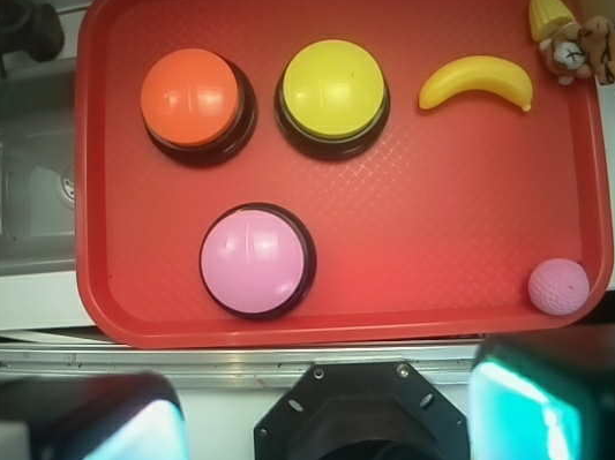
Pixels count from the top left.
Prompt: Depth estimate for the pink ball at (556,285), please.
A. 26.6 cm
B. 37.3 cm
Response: A. 26.6 cm

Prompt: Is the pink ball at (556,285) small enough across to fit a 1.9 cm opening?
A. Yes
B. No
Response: B. No

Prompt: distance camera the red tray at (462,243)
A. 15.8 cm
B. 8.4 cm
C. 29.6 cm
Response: C. 29.6 cm

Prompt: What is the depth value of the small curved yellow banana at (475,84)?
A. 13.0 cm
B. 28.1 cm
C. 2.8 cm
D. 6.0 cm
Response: B. 28.1 cm

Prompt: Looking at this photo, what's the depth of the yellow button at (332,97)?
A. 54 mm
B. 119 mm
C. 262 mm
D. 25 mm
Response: C. 262 mm

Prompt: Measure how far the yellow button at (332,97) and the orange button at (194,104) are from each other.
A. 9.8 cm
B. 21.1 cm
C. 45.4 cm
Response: A. 9.8 cm

